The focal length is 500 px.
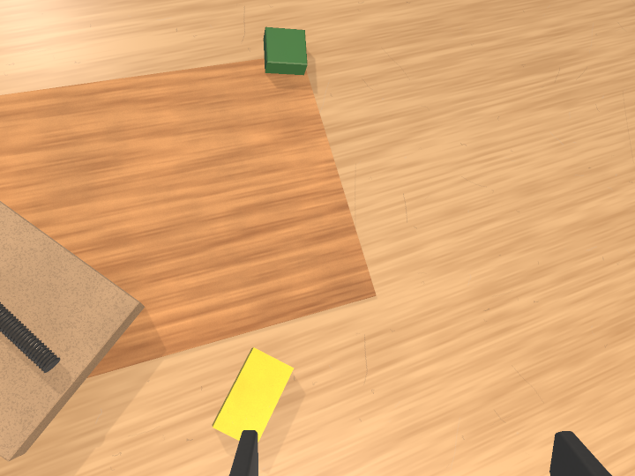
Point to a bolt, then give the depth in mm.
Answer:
(26, 341), 302 mm

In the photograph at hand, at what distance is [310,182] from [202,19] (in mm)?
170

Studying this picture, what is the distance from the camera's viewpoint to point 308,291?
39.1cm

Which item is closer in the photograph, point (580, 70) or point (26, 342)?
point (26, 342)

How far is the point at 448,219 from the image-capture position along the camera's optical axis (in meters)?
0.434

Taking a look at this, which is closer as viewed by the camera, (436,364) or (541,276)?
(436,364)

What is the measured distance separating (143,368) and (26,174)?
16.4 centimetres

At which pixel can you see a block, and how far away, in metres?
[253,395], 0.349 metres

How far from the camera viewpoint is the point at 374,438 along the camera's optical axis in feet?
1.236

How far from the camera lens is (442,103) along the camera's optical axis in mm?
461

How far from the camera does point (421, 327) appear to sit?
1.330 feet

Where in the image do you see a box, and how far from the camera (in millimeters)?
(58, 320), 321 millimeters

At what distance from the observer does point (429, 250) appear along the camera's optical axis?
423 millimetres

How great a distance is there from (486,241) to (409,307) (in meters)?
0.093

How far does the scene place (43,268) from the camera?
12.85 inches

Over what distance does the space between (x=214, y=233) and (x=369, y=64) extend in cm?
20.9

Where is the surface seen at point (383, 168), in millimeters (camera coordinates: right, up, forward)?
(56, 59, 432)

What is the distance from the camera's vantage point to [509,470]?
392 mm

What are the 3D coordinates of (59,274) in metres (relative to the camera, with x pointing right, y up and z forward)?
(-0.167, -0.024, 0.327)

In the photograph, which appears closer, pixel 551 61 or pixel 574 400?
pixel 574 400
